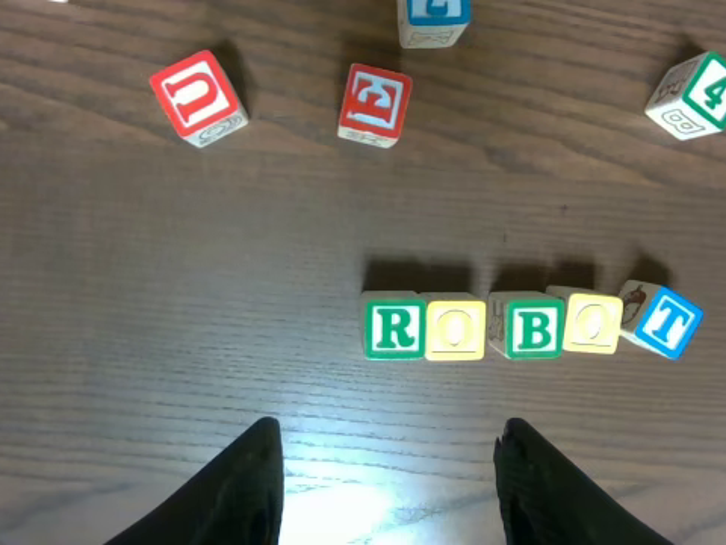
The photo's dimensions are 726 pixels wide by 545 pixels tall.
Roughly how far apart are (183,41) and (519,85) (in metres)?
0.175

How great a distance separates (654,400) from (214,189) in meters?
0.281

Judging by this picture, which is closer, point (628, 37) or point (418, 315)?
point (418, 315)

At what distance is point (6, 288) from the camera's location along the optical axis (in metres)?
0.254

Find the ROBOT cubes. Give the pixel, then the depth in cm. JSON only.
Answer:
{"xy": [527, 327], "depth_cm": 24.5}

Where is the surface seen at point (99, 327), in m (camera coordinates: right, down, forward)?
(-0.136, 0.029, 0.259)

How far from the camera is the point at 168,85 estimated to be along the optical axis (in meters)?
0.221

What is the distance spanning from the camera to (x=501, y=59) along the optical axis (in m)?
0.260

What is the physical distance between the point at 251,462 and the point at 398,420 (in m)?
0.211

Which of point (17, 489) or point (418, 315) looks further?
point (17, 489)

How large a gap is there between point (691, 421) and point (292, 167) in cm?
28.2

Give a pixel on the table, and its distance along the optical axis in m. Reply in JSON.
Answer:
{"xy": [79, 227], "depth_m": 0.254}

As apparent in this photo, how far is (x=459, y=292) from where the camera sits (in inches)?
10.46

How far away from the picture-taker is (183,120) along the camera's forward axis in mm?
223

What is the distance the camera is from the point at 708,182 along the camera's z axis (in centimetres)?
27.5

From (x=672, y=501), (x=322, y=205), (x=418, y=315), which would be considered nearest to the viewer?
(x=418, y=315)

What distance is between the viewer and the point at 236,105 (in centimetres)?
22.4

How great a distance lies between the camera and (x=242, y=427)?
0.886 ft

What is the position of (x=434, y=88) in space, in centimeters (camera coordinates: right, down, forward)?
(3.8, -9.8, 25.9)
